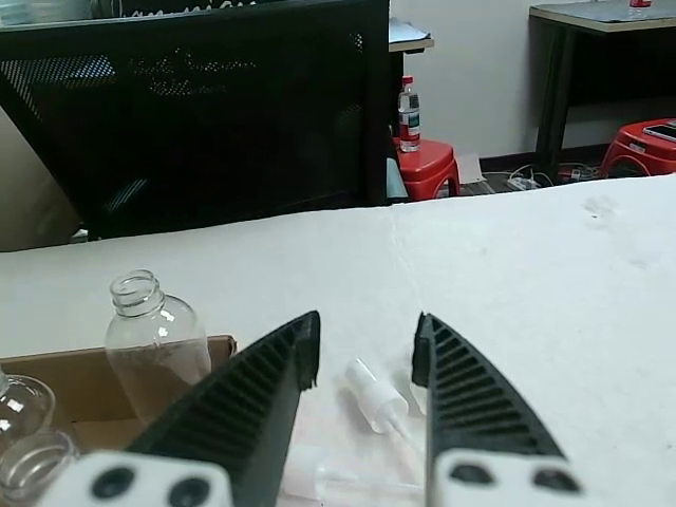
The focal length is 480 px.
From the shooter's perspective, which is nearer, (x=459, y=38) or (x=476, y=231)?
(x=476, y=231)

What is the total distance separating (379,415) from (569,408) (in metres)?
0.102

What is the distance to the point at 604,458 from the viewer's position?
230 mm

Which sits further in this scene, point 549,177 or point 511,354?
point 549,177

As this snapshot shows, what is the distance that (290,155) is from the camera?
0.578 metres

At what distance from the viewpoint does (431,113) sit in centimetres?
164.9

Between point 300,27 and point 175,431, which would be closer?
point 175,431

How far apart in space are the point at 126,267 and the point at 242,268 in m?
0.111

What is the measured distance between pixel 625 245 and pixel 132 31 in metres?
0.484

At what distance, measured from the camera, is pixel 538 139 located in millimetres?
1659

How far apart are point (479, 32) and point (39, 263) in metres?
1.469

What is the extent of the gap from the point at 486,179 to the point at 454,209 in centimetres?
133.0

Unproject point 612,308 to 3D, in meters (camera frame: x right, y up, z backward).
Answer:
(0.183, -0.040, -0.316)

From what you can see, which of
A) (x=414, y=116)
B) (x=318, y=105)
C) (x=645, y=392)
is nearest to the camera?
(x=645, y=392)

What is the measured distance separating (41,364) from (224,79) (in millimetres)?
358

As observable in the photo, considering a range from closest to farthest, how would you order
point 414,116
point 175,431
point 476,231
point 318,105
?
point 175,431, point 476,231, point 318,105, point 414,116

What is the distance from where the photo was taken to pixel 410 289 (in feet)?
1.165

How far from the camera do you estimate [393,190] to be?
0.688 metres

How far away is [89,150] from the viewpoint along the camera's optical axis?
56.1 cm

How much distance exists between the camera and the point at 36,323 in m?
0.374

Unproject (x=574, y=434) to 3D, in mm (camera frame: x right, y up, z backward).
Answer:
(122, -94, -243)

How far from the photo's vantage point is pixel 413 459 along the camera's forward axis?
0.240m

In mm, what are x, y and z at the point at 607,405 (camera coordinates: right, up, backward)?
(146, -83, -255)
